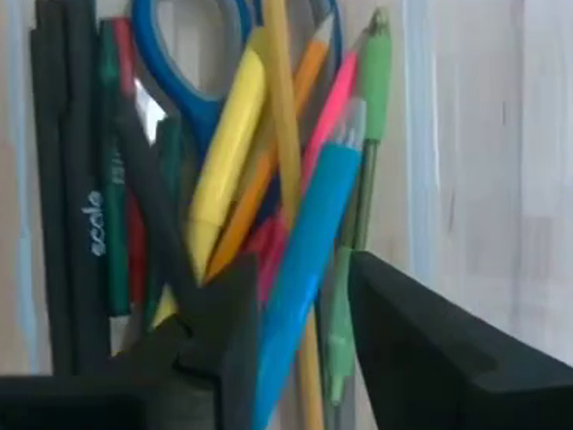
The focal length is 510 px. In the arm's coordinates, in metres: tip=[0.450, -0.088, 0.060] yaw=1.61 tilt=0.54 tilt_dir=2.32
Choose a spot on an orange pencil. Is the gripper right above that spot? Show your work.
Orange pencil: at (246, 207)
Going straight down, the gripper lands at: (218, 240)
Offset right in the image ≈ 0.010 m
Offset up in the image ≈ 0.010 m
Image right, in the arm's axes = (cos(yaw), sin(yaw)) = (cos(1.61), sin(1.61)) = (-0.039, 0.999)
Image up, in the arm's axes = (-sin(yaw), cos(yaw)) = (-0.999, -0.039)
Move = offset right * image right + offset up * image up = 0.010 * (-0.039, 0.999) + 0.010 * (-0.999, -0.039) = (-0.010, 0.010) m
Goal = tip + move = (0.450, -0.088) + (-0.010, 0.010) = (0.440, -0.078) m
Distance to move = sqrt((-0.010)^2 + 0.010^2) = 0.014 m
Lined up (within 0.02 m)? 0.014 < 0.02, so yes
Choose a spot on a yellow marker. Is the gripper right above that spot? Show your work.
Yellow marker: at (246, 97)
Going straight down, the gripper lands at: (218, 240)
Offset right in the image ≈ 0.009 m
Offset up in the image ≈ 0.045 m
Image right, in the arm's axes = (cos(yaw), sin(yaw)) = (cos(1.61), sin(1.61)) = (-0.039, 0.999)
Image up, in the arm's axes = (-sin(yaw), cos(yaw)) = (-0.999, -0.039)
Move = offset right * image right + offset up * image up = 0.009 * (-0.039, 0.999) + 0.045 * (-0.999, -0.039) = (-0.045, 0.007) m
Goal = tip + move = (0.450, -0.088) + (-0.045, 0.007) = (0.405, -0.081) m
Distance to move = sqrt((-0.045)^2 + 0.007^2) = 0.046 m
Lined up (within 0.02 m)? 0.046 >= 0.02, so no
